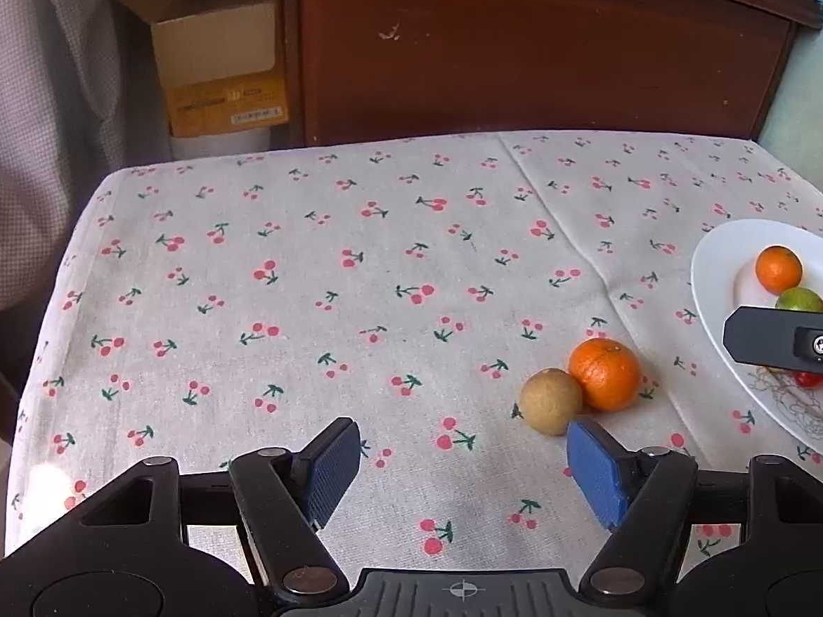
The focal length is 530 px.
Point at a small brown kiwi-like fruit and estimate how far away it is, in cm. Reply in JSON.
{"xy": [551, 400], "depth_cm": 19.7}
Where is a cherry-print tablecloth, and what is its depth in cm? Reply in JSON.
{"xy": [325, 265], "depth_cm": 26.4}
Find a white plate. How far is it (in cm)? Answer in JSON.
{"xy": [711, 265], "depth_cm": 28.4}
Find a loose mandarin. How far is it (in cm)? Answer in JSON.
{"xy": [604, 374], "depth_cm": 20.6}
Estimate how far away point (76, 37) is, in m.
0.308
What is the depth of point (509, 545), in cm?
17.4
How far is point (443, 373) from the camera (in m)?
0.225
